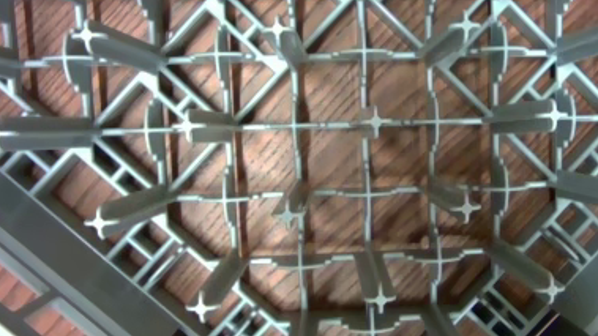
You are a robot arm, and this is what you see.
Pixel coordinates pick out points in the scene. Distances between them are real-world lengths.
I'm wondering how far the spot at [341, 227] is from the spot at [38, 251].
6.0 inches
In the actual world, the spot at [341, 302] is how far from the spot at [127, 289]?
4.7 inches
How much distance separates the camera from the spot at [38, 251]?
10.4 inches
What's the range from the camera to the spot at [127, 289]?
11.4 inches
